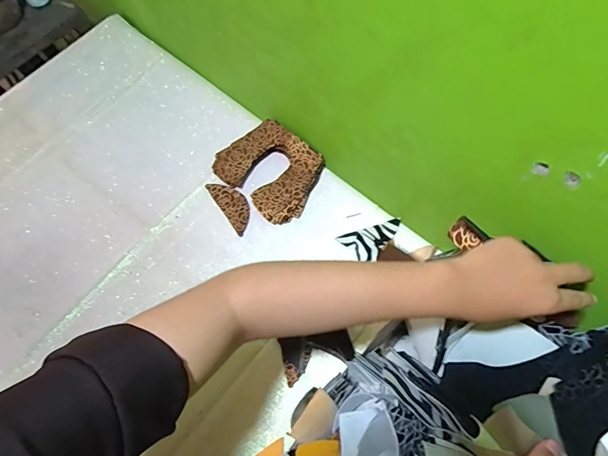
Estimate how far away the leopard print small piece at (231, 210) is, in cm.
64.4
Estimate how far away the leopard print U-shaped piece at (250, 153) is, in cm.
64.9
